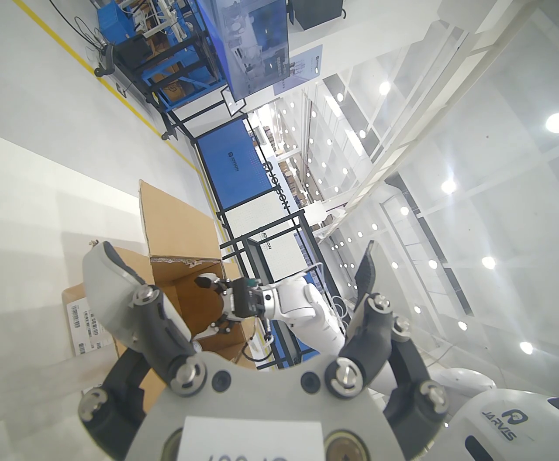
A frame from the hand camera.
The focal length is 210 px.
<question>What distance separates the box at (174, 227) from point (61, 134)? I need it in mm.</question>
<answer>They're about 1403 millimeters apart.</answer>
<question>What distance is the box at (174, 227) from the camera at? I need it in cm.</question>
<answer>38.2 centimeters.</answer>
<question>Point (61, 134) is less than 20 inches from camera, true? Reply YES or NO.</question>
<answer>NO</answer>
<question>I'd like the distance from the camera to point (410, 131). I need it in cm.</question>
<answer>Its depth is about 413.5 centimeters.</answer>
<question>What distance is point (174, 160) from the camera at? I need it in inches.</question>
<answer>I'd say 105.2 inches.</answer>
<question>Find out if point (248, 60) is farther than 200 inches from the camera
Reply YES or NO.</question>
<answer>NO</answer>
